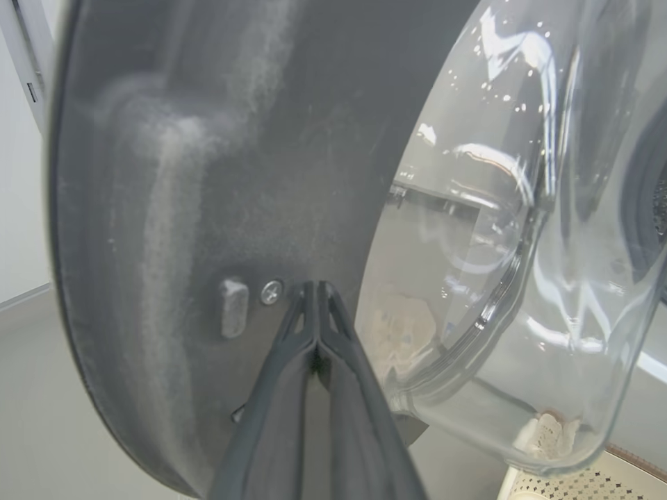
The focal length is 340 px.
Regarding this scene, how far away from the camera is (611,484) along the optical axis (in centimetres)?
43.3

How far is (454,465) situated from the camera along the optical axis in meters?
0.522

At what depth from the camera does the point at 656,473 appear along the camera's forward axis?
1.310 feet

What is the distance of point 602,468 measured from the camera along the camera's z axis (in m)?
0.433

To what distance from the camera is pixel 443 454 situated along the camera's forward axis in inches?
20.92
